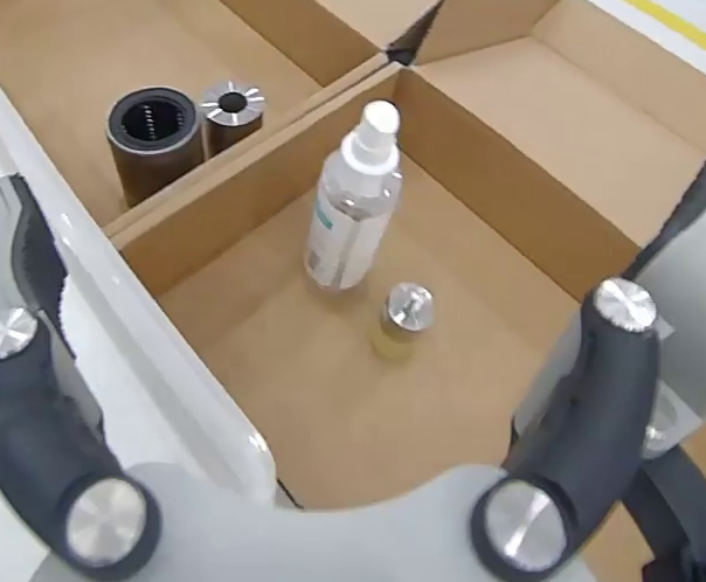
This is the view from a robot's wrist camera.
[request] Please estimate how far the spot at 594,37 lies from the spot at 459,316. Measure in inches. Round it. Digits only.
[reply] 12
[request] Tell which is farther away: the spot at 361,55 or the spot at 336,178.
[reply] spot at 361,55
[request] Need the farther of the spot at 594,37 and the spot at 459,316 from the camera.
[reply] spot at 594,37
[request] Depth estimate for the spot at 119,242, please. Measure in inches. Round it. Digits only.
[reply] 10
